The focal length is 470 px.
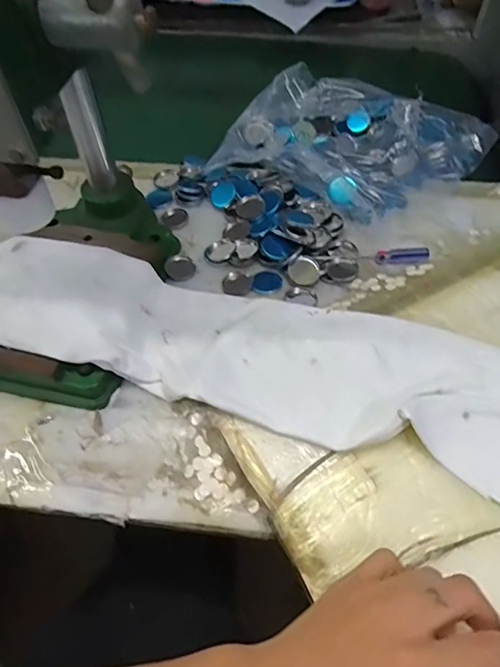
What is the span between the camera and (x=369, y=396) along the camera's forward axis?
365 millimetres

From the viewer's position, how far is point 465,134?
1.993ft

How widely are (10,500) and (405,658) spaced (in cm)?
29.4

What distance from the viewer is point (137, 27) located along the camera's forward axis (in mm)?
274

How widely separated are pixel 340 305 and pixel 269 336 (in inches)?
3.13

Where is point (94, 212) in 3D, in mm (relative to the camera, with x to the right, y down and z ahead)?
(-164, -127, 495)

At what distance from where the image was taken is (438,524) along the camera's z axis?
1.053 ft

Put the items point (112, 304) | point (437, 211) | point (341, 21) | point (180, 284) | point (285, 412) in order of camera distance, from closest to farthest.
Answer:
point (285, 412), point (112, 304), point (180, 284), point (437, 211), point (341, 21)

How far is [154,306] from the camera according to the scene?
1.439ft

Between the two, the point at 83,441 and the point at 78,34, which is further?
the point at 83,441

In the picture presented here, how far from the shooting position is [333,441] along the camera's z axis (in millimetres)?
351

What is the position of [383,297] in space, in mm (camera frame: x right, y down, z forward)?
(125, -33, 439)

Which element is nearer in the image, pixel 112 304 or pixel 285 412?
pixel 285 412

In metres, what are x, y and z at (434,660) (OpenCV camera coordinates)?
(0.088, 0.156, 0.225)

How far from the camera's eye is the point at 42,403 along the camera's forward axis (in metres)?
0.409

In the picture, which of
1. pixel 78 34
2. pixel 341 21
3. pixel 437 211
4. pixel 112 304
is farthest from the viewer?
pixel 341 21

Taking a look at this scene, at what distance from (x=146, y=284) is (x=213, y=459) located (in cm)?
18.2

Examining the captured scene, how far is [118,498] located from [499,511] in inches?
10.73

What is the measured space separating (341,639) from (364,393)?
0.170 metres

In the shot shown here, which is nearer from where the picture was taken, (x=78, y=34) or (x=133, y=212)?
(x=78, y=34)

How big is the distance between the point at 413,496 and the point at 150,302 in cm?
27.4

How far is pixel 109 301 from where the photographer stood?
0.415 metres

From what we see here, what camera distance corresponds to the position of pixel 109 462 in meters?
0.380
